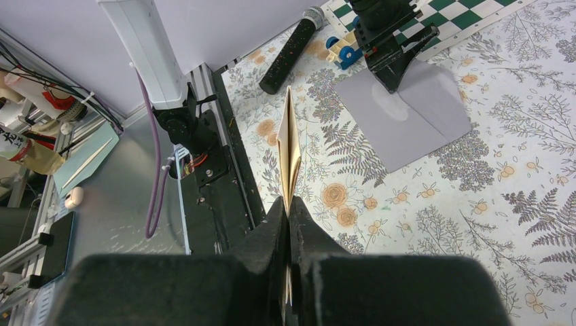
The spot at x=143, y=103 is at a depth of 845 millimetres.
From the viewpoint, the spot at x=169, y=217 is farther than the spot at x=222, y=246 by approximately 87 millimetres.
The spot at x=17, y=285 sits 642 millimetres from the camera.
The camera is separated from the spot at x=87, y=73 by 737 millimetres.
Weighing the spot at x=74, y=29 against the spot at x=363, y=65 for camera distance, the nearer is the spot at x=363, y=65.
